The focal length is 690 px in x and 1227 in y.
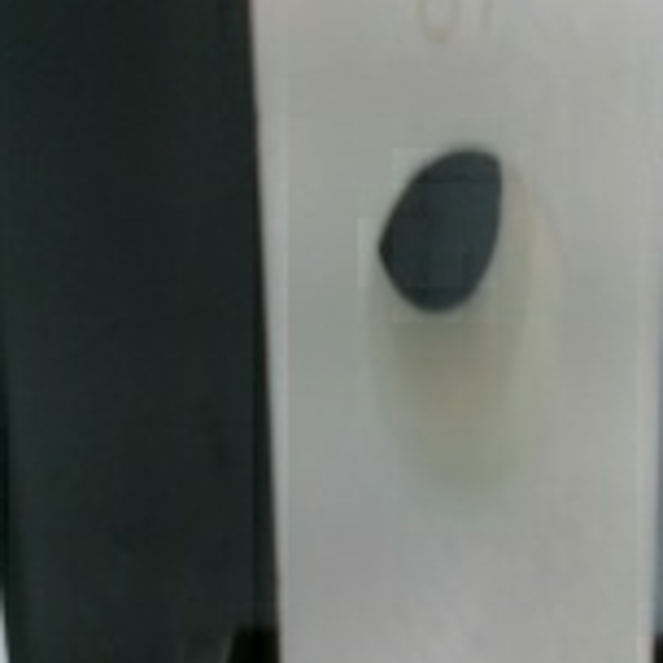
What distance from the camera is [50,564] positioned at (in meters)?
0.199

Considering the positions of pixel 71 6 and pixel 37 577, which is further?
pixel 37 577

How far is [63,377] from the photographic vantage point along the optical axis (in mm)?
191

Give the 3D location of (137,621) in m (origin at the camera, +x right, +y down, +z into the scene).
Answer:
(-0.054, 0.046, 0.202)

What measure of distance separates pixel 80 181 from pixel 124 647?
0.247 feet

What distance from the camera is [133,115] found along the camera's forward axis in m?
0.179

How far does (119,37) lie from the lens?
0.578 feet

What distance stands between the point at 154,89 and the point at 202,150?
0.046ft

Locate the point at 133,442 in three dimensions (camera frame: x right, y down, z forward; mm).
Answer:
(-53, 17, 194)

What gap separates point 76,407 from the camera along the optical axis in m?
0.193

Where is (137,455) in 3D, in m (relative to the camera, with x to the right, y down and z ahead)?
(-0.052, 0.019, 0.194)

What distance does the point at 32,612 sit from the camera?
0.201 metres

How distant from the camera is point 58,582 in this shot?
0.657 feet

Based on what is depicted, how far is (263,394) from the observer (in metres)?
0.190

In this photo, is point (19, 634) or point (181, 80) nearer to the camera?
point (181, 80)

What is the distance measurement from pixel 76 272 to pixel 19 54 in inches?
1.29

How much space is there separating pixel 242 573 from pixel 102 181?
2.77 inches

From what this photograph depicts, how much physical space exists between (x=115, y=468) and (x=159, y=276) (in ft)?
0.110

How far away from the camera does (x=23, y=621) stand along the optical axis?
7.91 inches
